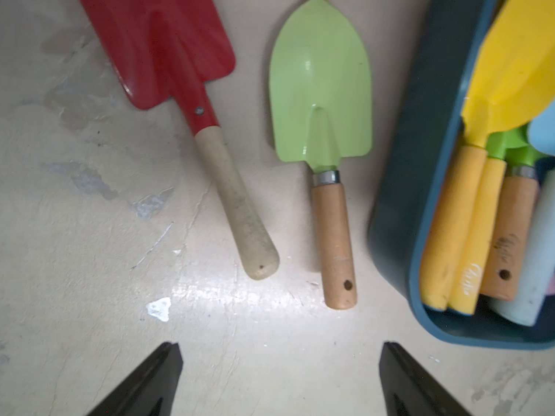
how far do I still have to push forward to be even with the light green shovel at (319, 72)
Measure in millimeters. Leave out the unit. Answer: 125
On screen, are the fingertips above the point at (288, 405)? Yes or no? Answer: yes
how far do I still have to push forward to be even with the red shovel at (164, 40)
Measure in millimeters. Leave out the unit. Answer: 102
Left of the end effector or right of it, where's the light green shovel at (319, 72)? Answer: right
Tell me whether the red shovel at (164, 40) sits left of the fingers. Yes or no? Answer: yes
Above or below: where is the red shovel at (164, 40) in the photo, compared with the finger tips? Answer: above
